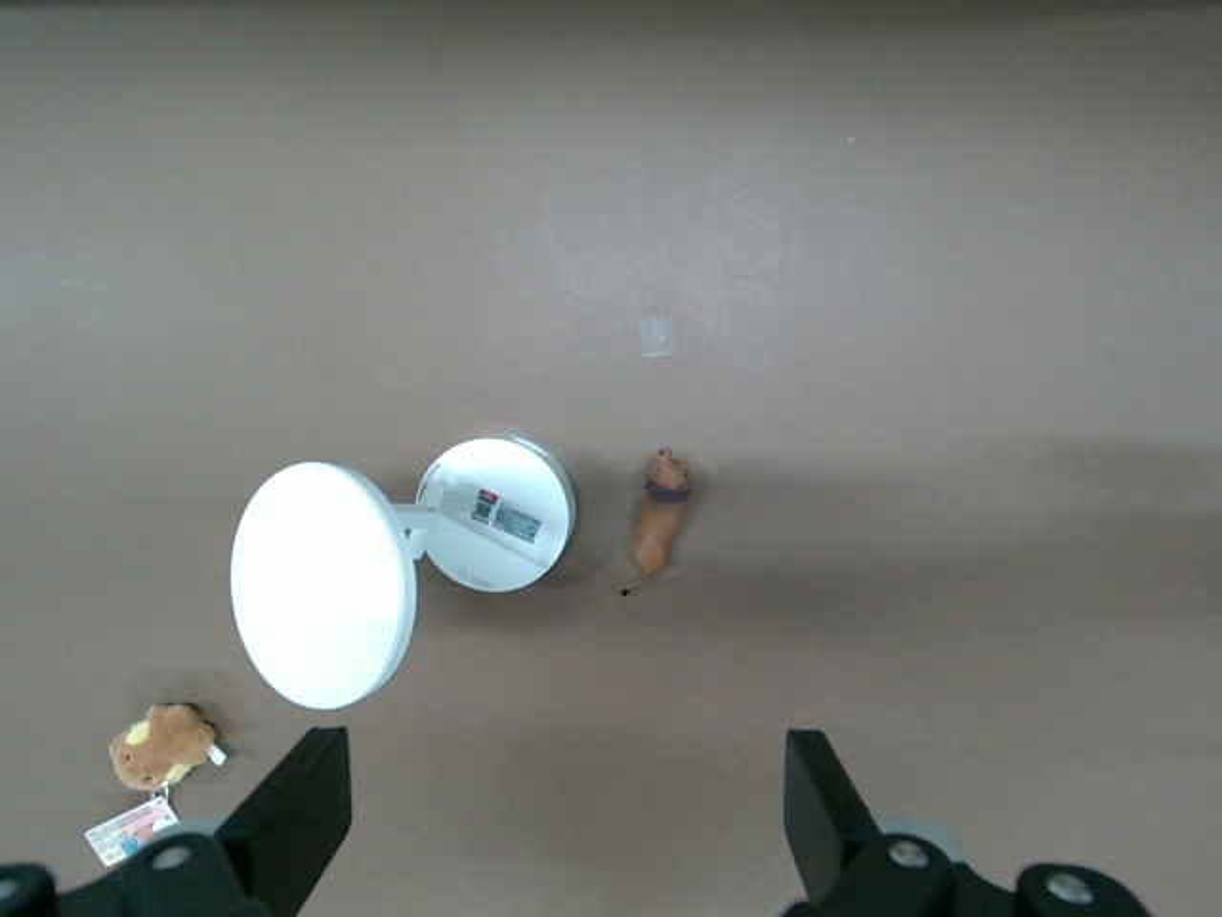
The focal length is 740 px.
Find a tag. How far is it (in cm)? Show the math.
Position in the image: (130, 830)
Endpoints: (94, 851), (171, 811)
Apparent span = √((171 − 94)² + (851 − 811)²) = 87 px
Real span ≈ 7.9 cm
Distance from the camera = focal length × real span ÷ apparent span = 740 × 7.9 ÷ 87 = 67.2 cm
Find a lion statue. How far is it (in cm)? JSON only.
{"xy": [661, 528], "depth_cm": 52.2}
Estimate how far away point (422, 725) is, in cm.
61.8
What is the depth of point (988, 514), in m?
0.552
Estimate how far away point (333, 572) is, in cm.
34.4
